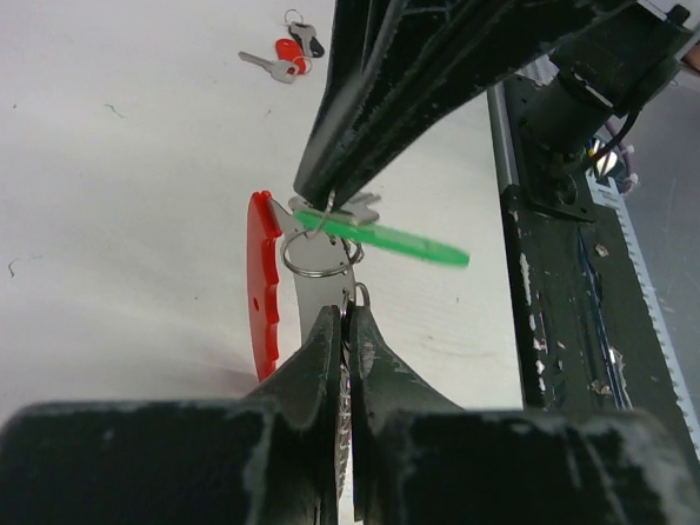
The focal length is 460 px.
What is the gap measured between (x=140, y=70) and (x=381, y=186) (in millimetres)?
206

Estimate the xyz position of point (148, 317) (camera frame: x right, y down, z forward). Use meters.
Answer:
(-0.109, 0.030, 0.249)

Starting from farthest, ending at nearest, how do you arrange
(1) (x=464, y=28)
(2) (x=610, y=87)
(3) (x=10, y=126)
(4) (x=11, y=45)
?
1. (2) (x=610, y=87)
2. (4) (x=11, y=45)
3. (3) (x=10, y=126)
4. (1) (x=464, y=28)

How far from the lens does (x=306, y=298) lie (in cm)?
16.8

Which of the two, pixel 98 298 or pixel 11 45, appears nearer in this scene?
pixel 98 298

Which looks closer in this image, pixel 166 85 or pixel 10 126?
pixel 10 126

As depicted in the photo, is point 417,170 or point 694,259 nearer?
point 417,170

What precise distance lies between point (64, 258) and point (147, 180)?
0.072 metres

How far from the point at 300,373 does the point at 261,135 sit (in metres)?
0.289

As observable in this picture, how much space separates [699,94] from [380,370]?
76.5cm

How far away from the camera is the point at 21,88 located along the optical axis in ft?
1.003

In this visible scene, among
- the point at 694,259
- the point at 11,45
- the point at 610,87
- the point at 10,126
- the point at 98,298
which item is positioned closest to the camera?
the point at 98,298

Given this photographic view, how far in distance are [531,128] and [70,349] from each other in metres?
0.412

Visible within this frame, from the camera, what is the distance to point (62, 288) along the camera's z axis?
9.59 inches

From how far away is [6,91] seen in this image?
0.989 ft

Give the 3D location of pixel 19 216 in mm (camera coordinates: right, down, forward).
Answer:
(-187, -26, 258)

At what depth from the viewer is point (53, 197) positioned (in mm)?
270

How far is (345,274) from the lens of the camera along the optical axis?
149 millimetres

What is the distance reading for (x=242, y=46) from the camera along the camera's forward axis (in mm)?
401

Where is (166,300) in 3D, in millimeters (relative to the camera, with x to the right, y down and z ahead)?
(-103, 21, 257)

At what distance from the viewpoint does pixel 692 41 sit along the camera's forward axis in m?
0.330

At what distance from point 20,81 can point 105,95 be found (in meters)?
0.052

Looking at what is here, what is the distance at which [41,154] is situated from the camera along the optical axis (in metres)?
0.283
